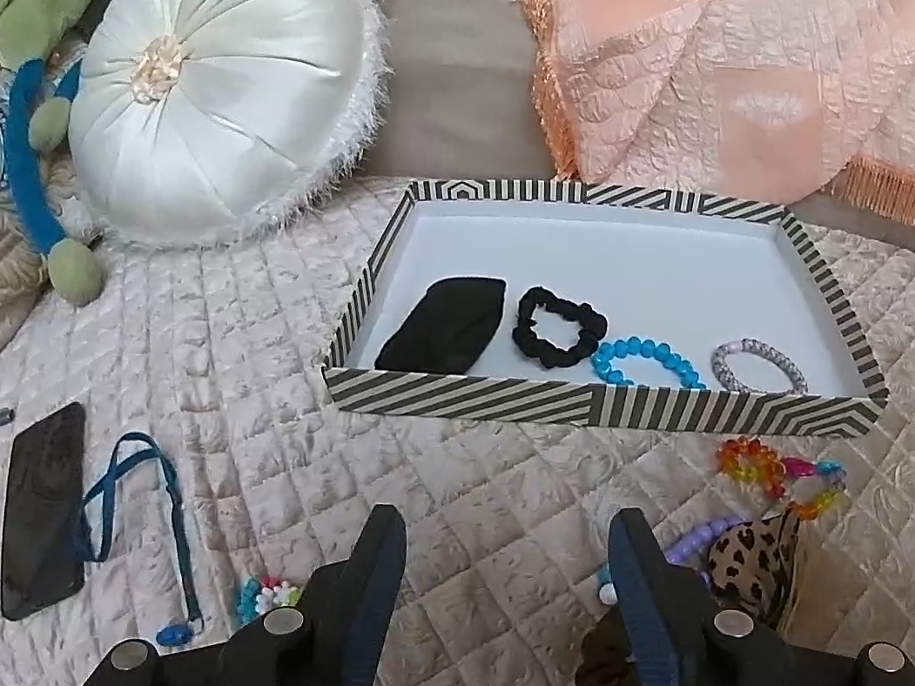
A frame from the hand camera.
Q1. The black-and-white striped cardboard tray is how far from the camera? Use centimetres.
A1. 28.8

Q2. Does the black scrunchie near <590, 322> measure wider than 2 cm across?
A2. yes

Q3. distance camera the black scrunchie near <590, 322>
Use centimetres.
A3. 33.8

Q4. quick check: the black phone or the blue lanyard closer to cam?
A4. blue lanyard

